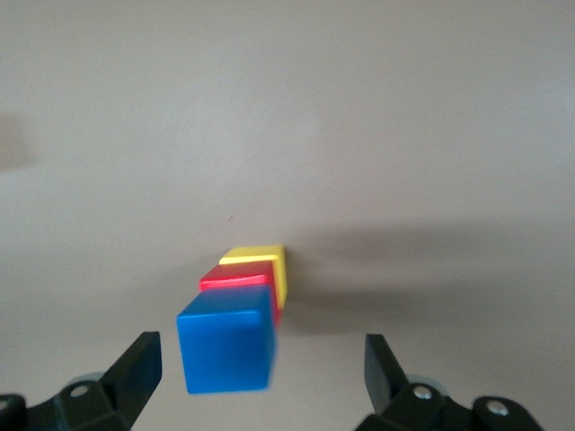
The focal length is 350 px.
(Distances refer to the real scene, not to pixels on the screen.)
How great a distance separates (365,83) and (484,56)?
0.11 meters

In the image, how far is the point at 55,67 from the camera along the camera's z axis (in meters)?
0.34

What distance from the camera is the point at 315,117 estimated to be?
1.060ft

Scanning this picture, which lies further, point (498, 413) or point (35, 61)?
point (35, 61)

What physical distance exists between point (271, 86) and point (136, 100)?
0.433 ft

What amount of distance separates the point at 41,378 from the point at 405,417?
16.78 inches

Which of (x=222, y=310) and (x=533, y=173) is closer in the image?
(x=222, y=310)

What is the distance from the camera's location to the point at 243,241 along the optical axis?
341mm

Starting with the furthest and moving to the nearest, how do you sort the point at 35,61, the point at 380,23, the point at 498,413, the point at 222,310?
the point at 35,61
the point at 380,23
the point at 222,310
the point at 498,413

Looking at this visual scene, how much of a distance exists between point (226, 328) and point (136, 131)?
237 mm

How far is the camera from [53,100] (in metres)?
0.34

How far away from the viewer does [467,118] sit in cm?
31.4

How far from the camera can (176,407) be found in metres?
0.36

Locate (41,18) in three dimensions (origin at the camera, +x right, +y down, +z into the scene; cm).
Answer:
(-23.7, -19.0, 33.0)

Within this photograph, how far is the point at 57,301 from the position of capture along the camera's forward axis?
1.186 ft

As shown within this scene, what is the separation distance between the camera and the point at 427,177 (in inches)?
12.69

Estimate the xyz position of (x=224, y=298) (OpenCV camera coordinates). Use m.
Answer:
(-0.039, 0.049, 0.208)

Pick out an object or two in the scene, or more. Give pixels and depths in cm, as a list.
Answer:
- blue block [227, 339]: 18.7 cm
